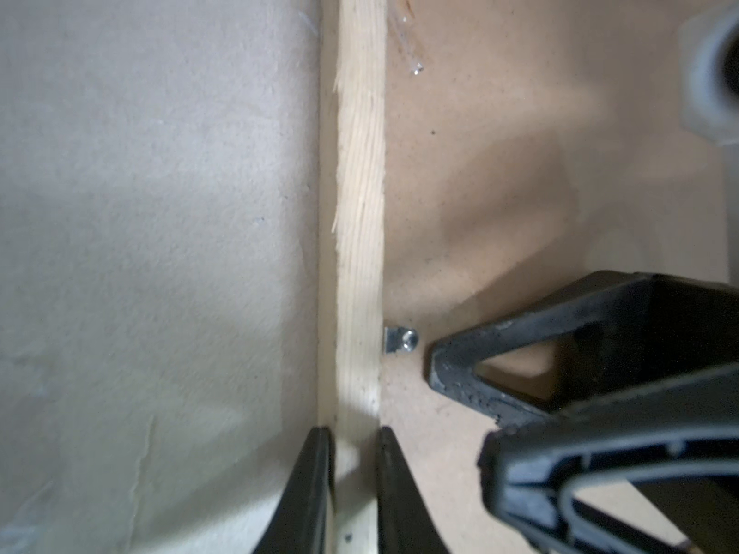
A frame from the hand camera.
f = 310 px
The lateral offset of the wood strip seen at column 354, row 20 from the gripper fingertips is 0.2 centimetres right.
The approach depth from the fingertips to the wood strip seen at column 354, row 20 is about 3.7 centimetres.
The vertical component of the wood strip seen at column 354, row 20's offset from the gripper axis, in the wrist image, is 10.5 centimetres up.
